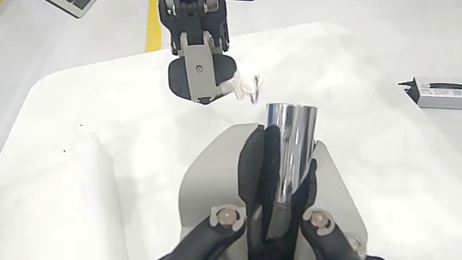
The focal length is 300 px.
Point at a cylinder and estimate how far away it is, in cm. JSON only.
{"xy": [292, 121], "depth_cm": 10.7}
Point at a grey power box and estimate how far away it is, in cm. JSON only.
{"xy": [428, 91], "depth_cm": 129.3}
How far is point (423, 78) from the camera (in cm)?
136.1
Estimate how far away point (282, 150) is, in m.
0.11
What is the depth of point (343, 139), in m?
0.39
